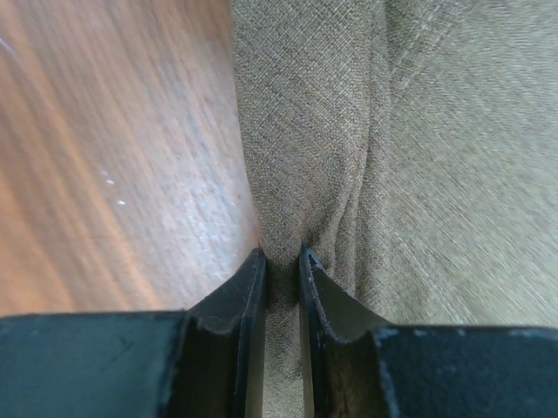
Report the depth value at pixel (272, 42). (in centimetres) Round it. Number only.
12

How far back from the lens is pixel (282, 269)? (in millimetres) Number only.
133

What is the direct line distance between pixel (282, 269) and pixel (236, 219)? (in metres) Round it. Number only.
0.03

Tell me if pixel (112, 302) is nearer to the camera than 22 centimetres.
Yes

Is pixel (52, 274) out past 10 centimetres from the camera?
Yes

